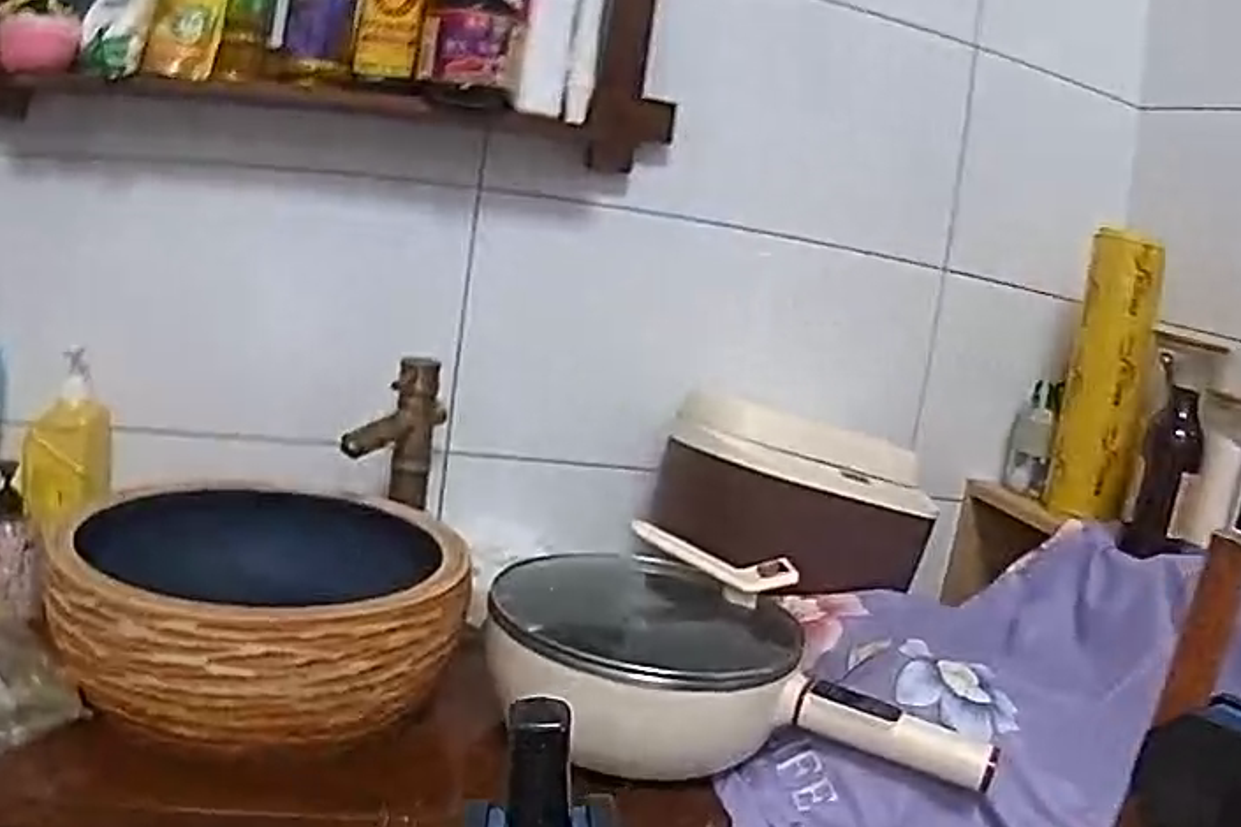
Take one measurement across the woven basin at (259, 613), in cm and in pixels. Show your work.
Physical size ≈ 35.4 cm
Opposite edges: (43, 622), (465, 622)
Size in the image = 465 − 43 = 422 px
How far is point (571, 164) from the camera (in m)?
1.137
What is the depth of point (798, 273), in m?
1.230
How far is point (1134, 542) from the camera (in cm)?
107.2
